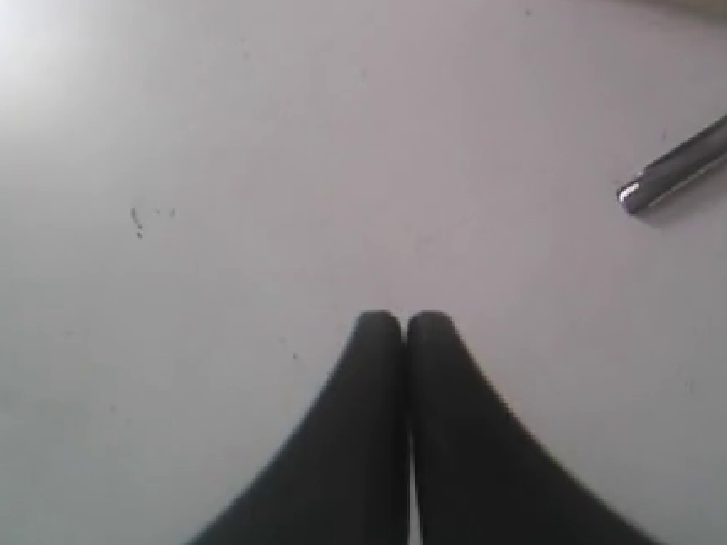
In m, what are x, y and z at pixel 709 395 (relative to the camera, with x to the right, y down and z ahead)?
(0.093, 0.033, 0.226)

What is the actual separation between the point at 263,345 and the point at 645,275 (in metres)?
0.12

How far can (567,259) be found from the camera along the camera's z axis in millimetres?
253

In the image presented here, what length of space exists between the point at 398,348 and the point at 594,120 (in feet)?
0.59

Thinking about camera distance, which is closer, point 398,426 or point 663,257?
point 398,426

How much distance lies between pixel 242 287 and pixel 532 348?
10.3 centimetres

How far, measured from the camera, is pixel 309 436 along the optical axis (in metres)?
0.09

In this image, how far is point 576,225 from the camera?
255mm

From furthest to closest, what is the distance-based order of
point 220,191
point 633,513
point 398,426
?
point 220,191, point 633,513, point 398,426

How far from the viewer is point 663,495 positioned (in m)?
0.23

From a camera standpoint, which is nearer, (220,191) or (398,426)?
(398,426)

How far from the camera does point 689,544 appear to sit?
21.9 centimetres

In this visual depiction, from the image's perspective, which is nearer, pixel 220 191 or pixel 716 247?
pixel 716 247

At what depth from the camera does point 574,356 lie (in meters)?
0.24

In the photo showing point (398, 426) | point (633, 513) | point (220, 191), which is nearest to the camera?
point (398, 426)

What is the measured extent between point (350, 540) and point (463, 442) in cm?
1.9

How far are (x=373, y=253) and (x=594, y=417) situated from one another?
87 millimetres

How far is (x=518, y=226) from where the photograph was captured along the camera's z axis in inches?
10.32

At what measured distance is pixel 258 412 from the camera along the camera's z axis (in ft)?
0.90

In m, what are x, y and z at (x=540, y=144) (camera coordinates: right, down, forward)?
(0.058, -0.042, 0.266)

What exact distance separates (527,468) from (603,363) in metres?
0.17

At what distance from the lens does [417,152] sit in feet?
0.93

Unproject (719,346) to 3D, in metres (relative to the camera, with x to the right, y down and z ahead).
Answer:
(0.097, 0.020, 0.228)
